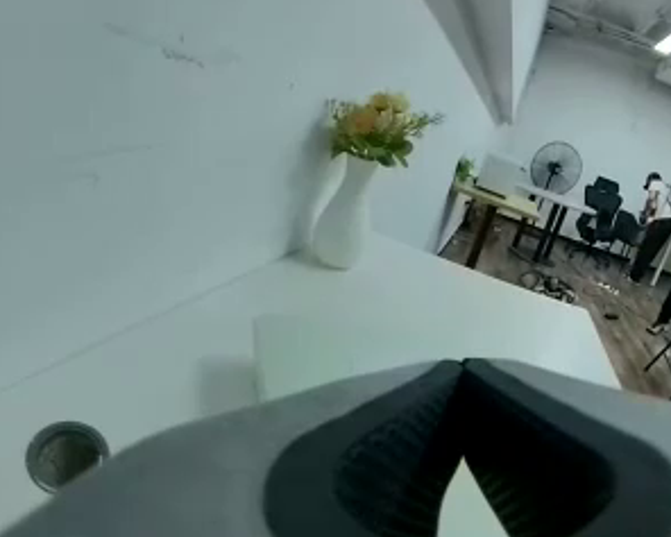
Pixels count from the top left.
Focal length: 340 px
Q1. Which one's nearer, the spot at pixel (592,207) or the folder near (395,343)?
A1. the folder near (395,343)

Q2. Tell me which of the spot at pixel (561,248) and the spot at pixel (411,3) is more distant from the lens.
A2. the spot at pixel (561,248)

Q3. Camera distance of the spot at pixel (447,243)? Answer in cm.
A3. 305.7 centimetres

Q4. Is the spot at pixel (565,361) or is the spot at pixel (255,35) the farther one from the camera?
A4. the spot at pixel (565,361)

Q5. So is the spot at pixel (252,277) further from the camera than 96 centimetres, would you say? Answer yes or no.
A5. no

Q6. How far do you reckon the folder near (395,343) is from the spot at pixel (561,248)? Answer in cm.
A6. 446.0 centimetres

Q7. Estimate, in the real 3D scene, the distance from the spot at pixel (411,3) to the spot at pixel (255,35). Answer in cm.
A7. 44.7 centimetres

Q8. how far between the spot at pixel (592,207) and the spot at pixel (447,243)
Answer in cm.
A8. 203.7 centimetres

